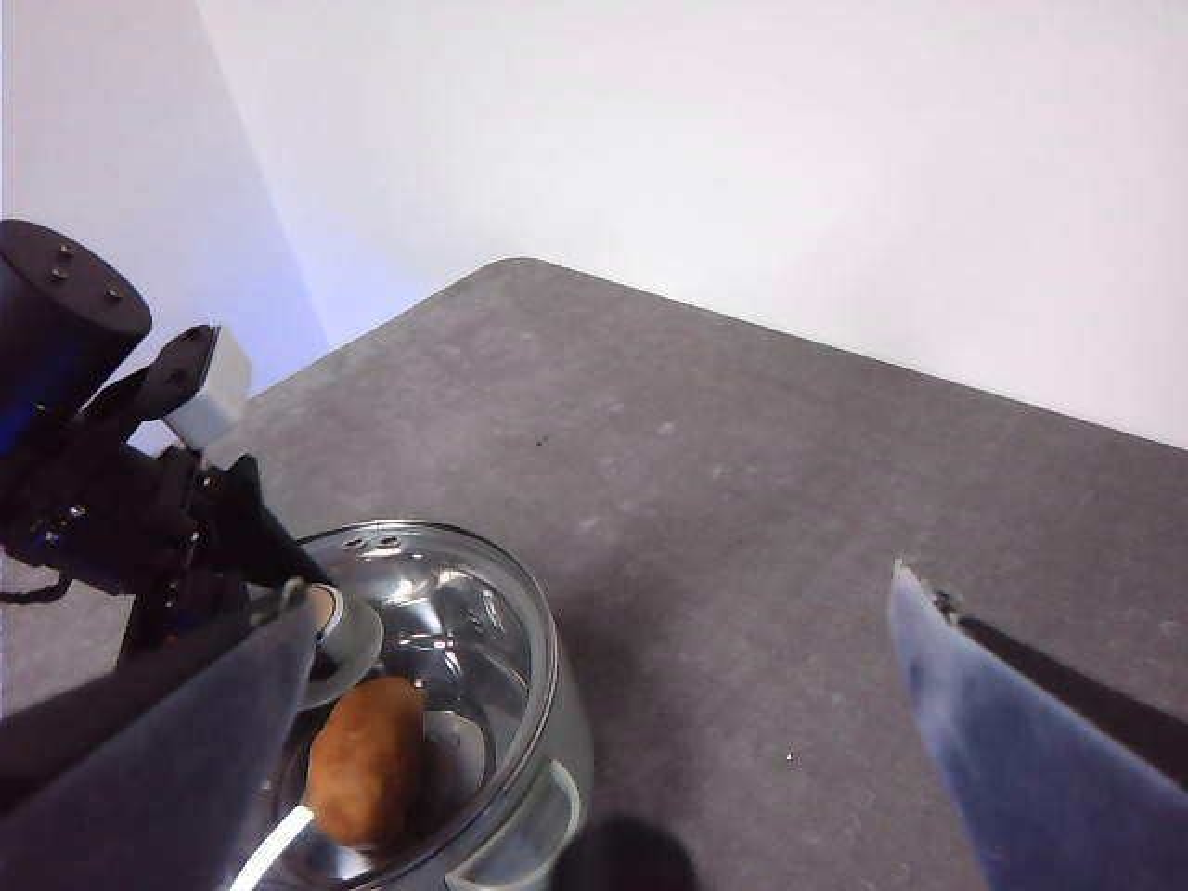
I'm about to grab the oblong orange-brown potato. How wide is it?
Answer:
6.0 cm.
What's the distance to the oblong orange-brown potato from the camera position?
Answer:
44.2 cm.
